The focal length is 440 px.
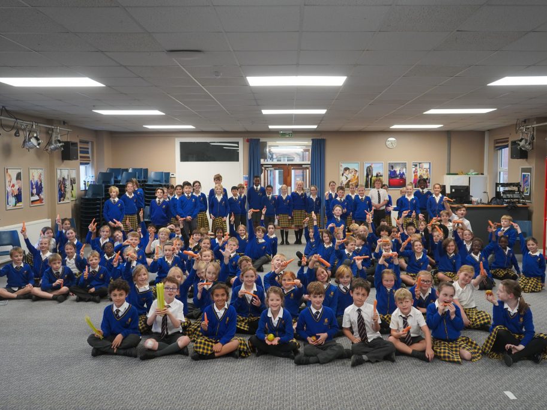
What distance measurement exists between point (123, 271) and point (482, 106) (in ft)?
21.4

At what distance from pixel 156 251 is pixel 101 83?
7.85ft

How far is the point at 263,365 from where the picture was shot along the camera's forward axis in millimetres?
3909

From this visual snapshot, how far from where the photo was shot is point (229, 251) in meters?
6.35

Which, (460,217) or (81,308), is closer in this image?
(81,308)

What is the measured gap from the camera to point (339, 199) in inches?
371

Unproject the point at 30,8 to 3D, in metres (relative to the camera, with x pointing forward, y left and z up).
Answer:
(3.18, 1.74, 1.41)

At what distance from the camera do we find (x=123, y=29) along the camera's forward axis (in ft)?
11.9

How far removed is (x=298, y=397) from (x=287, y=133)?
379 inches

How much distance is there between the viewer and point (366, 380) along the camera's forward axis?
3556 millimetres

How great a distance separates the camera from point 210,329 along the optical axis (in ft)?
13.7

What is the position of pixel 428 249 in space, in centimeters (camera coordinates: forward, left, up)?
(830, -299, -86)

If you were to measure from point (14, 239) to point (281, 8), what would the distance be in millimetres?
6687

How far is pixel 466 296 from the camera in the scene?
4944mm

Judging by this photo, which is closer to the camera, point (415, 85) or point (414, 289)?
point (414, 289)

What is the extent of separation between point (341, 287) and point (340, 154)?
8122mm

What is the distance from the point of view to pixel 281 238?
34.5 feet

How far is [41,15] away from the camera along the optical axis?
3326 mm

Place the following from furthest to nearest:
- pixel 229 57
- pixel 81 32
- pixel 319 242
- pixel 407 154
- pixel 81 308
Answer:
pixel 407 154 → pixel 319 242 → pixel 81 308 → pixel 229 57 → pixel 81 32

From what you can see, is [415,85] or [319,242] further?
[319,242]

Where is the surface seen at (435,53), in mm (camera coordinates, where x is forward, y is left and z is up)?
(4202, -1584, 1483)

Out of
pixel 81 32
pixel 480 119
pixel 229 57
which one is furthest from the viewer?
pixel 480 119

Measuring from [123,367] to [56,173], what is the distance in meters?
7.32
